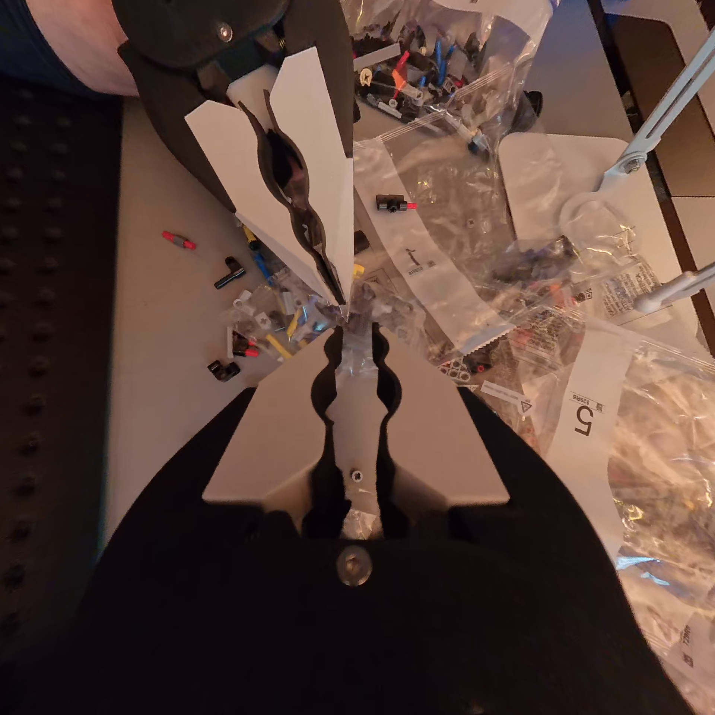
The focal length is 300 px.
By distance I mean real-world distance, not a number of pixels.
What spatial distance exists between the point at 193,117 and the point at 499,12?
0.287m

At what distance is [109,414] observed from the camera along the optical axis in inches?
7.68

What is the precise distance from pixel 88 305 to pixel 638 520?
393 millimetres

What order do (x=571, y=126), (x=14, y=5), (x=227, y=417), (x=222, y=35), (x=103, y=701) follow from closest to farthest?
(x=103, y=701)
(x=227, y=417)
(x=222, y=35)
(x=14, y=5)
(x=571, y=126)

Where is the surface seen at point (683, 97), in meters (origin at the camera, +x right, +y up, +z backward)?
(0.249, 0.199, -0.229)

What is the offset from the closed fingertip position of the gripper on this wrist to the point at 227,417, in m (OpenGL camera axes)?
(-0.036, -0.031, 0.069)

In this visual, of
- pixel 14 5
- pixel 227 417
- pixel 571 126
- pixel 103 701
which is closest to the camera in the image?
pixel 103 701

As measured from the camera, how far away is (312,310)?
0.215m

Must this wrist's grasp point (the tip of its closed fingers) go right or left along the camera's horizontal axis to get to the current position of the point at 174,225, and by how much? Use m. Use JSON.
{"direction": "left", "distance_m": 0.140}

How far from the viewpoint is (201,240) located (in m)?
0.229

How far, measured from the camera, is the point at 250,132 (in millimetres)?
129

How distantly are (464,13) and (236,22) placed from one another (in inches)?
10.28

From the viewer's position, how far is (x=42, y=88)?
213 mm

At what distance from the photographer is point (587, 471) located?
0.665 feet

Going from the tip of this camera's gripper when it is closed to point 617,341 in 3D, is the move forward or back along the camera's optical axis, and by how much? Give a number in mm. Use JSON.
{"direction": "forward", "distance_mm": 70}

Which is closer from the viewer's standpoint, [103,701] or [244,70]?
[103,701]

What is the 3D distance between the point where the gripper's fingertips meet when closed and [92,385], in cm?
17.3

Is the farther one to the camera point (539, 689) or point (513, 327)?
point (513, 327)

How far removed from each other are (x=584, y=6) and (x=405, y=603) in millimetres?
616

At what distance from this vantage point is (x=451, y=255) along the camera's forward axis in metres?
0.252

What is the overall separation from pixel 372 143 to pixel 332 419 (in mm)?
237

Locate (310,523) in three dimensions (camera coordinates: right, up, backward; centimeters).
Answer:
(-3.1, -10.8, -19.4)

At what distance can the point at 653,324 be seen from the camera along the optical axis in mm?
238

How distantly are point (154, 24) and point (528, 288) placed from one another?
0.254 metres

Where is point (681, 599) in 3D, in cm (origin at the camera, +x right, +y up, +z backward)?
(18.0, -13.5, -16.7)

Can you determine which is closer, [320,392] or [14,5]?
[320,392]

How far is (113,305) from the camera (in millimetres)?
208
